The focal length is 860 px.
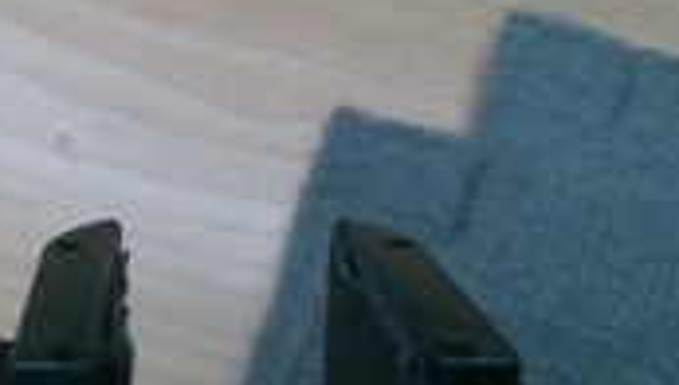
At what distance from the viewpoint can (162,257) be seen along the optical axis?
16.7cm

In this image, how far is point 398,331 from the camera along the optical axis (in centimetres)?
8.0

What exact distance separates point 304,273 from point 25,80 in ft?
0.253

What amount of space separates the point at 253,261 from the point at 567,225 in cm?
6.0

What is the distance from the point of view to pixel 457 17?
0.198 meters

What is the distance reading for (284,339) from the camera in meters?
0.160

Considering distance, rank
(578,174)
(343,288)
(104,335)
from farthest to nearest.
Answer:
(578,174)
(343,288)
(104,335)

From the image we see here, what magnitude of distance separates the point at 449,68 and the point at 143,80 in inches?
2.59

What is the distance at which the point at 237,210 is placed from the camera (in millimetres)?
173

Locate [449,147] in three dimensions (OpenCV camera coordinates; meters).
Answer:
(0.021, -0.009, 0.181)

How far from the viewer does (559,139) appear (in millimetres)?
184

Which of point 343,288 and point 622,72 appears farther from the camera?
point 622,72

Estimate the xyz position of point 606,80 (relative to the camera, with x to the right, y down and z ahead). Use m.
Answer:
(0.053, -0.023, 0.192)

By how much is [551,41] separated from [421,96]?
31 millimetres

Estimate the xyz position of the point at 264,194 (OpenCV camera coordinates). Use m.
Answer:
(-0.016, 0.000, 0.175)

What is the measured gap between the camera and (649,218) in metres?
0.178

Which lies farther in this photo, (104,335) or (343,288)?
(343,288)

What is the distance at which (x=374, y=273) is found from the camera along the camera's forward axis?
9.0cm

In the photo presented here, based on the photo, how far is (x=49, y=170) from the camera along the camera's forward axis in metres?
0.174

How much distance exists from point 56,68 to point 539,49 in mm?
105

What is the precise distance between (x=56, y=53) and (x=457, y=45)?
3.48 inches

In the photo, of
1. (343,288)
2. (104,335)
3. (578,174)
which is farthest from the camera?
(578,174)
